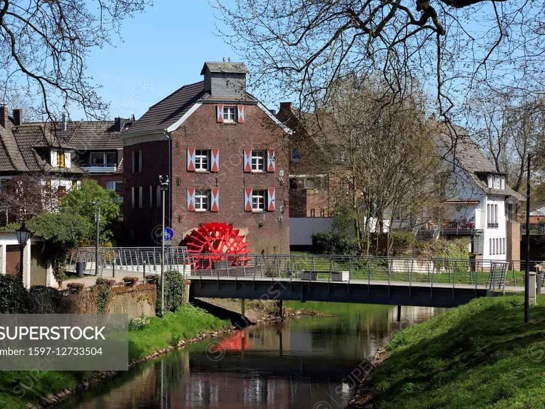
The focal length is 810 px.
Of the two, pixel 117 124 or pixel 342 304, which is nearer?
pixel 342 304

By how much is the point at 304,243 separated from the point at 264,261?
1433 cm

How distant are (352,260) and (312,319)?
4373 millimetres

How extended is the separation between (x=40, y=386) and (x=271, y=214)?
26.5 m

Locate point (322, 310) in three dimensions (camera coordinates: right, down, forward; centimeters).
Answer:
(267, 561, 4295)

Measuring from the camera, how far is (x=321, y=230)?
54028 mm

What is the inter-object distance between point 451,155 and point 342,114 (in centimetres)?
2163

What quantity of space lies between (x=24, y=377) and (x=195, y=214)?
2420 centimetres

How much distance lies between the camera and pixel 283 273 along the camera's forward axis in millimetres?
34355

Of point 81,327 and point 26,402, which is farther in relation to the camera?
point 81,327

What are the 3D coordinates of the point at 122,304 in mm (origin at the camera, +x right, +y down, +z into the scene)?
(-5605, 3718, 30039)

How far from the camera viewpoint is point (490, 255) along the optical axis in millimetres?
57535

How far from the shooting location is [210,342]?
32964 millimetres

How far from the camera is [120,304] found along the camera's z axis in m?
29.9

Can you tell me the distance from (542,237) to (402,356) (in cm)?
4323

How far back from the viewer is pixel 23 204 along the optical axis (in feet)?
147

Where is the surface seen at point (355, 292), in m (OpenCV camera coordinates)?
(3.04, 3.25, 29.76)

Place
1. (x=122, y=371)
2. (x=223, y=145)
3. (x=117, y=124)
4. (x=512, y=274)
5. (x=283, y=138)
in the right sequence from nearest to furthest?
(x=283, y=138), (x=122, y=371), (x=512, y=274), (x=223, y=145), (x=117, y=124)

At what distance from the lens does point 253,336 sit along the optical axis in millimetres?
34429

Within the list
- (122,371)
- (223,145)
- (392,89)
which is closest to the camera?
(392,89)

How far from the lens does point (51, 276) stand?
106 ft

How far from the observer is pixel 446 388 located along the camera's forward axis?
17.0m
